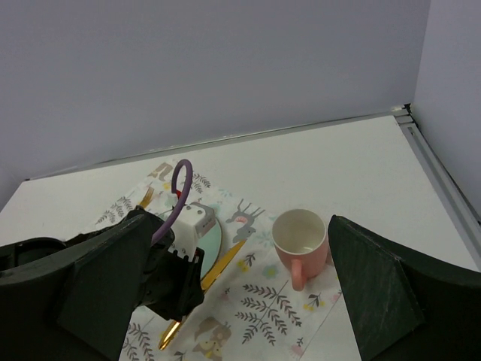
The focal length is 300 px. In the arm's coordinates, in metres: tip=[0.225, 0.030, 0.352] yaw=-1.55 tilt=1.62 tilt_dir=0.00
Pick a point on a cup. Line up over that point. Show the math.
Cup: at (301, 241)
Spot straight below the gripper: below the image
Offset right in the image ≈ 0.019 m
Offset up in the image ≈ 0.188 m
Image right, in the arm's axes = (cos(yaw), sin(yaw)) = (cos(-1.55), sin(-1.55)) = (0.021, -1.000)
Image up, in the arm's axes = (-sin(yaw), cos(yaw)) = (1.000, 0.021)
Move = offset right × image right + offset up × image up = 0.019 × (0.021, -1.000) + 0.188 × (1.000, 0.021) = (0.188, -0.015) m
Goal = tip + move = (0.225, 0.030) + (0.188, -0.015) = (0.413, 0.015) m
Distance to move = √(0.188² + (-0.015)²) = 0.189 m
Lined up to begin with (within 0.02 m)? 0.189 ≥ 0.02, so no
